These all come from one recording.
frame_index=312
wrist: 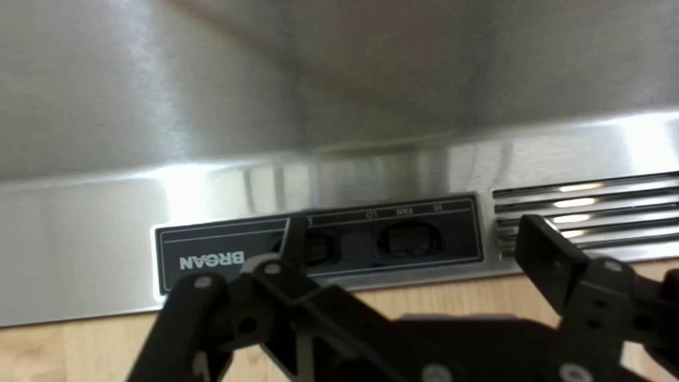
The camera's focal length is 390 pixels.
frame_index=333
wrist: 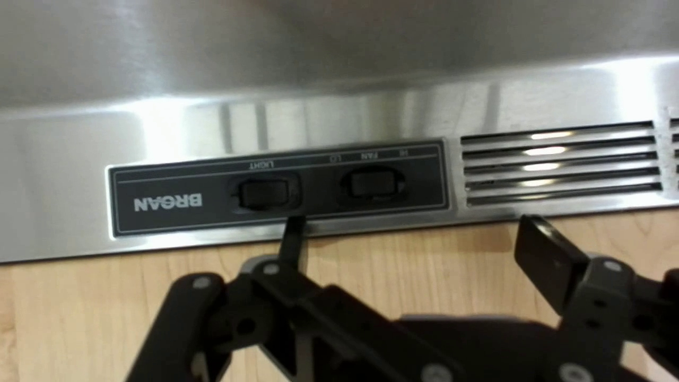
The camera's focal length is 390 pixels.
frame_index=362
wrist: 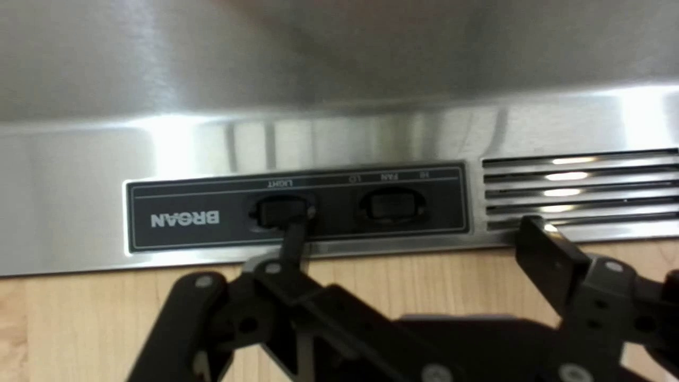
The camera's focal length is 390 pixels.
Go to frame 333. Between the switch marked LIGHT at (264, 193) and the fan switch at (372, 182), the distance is 1.8 in.
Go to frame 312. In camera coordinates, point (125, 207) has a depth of 7.0 in.
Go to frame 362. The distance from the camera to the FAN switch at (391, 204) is 6.3 in.
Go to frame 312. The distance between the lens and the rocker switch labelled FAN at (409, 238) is 6.6 in.
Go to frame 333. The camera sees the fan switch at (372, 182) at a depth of 6.4 in.
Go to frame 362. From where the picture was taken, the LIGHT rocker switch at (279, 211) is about 6.4 in away.
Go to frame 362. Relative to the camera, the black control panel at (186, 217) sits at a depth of 6.5 in.
